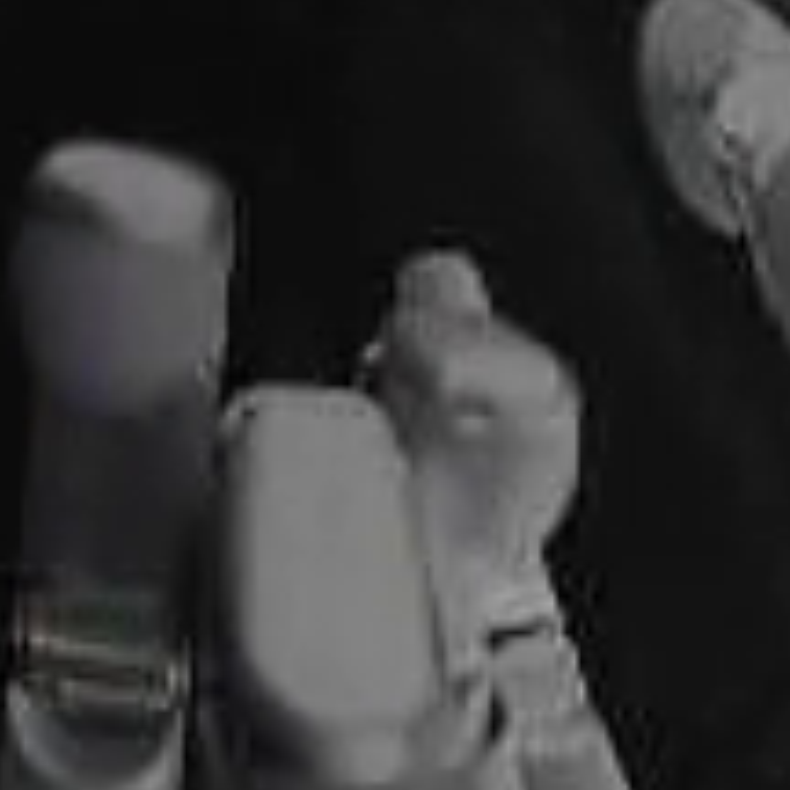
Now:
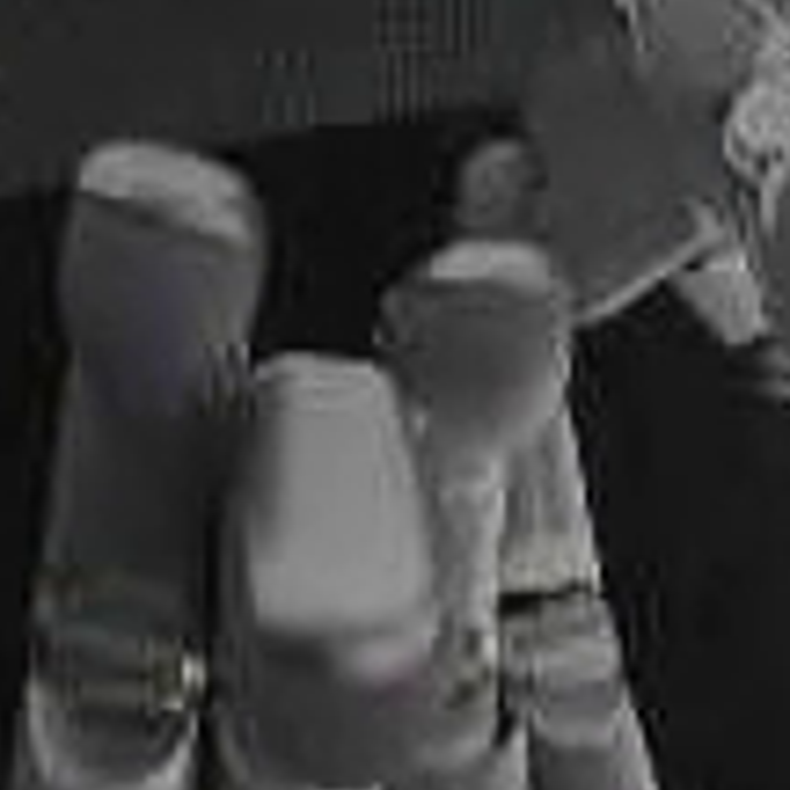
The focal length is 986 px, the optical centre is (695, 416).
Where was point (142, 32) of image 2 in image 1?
out of view
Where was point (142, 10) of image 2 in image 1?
out of view
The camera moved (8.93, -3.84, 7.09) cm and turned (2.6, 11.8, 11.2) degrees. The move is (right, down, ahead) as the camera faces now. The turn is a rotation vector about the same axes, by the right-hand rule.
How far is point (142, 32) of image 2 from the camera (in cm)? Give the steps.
In image 1: out of view, so can't triangulate
Depth ~ 27.4 cm
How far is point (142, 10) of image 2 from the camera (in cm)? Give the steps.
In image 1: out of view, so can't triangulate
Depth ~ 26.3 cm
